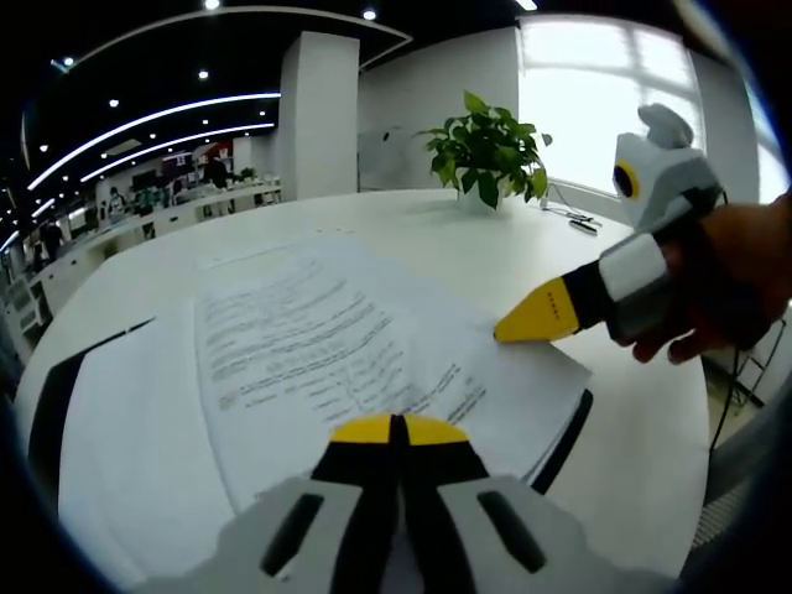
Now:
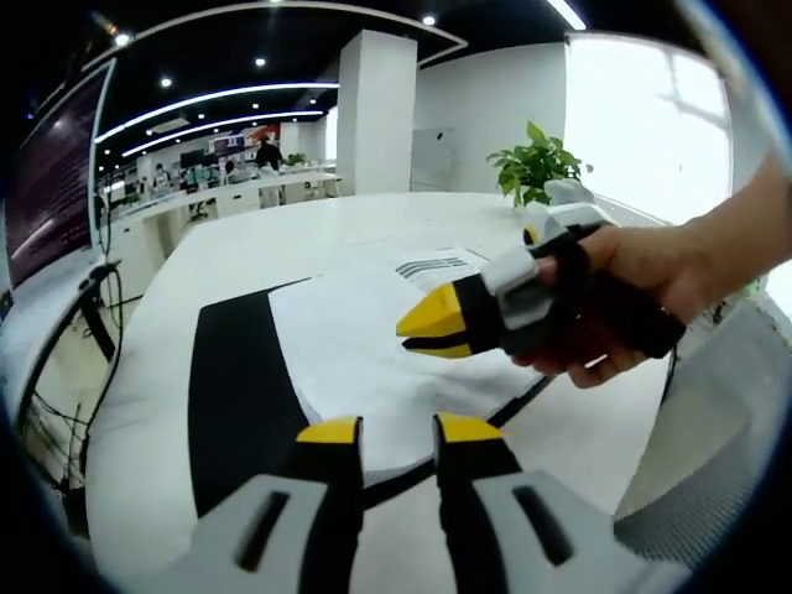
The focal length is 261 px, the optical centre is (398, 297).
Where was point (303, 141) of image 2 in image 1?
[257, 156]
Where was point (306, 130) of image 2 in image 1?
[259, 144]
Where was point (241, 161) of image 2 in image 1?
[196, 180]
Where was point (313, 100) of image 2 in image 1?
[263, 112]
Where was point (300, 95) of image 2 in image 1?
[249, 108]
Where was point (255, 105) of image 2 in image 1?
[205, 121]
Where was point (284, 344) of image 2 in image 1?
out of view
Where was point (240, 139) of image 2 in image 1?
[188, 157]
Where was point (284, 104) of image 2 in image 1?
[234, 118]
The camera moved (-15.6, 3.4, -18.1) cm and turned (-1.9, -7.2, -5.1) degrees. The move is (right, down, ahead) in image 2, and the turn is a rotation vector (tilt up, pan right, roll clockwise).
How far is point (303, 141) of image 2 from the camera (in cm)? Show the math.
Same point in image 1: (257, 156)
Lens distortion: too large to triangulate
Depth ≈ 572.6 cm
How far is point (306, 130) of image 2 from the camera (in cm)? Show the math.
Same point in image 1: (259, 144)
Lens distortion: too large to triangulate
Depth ≈ 561.5 cm
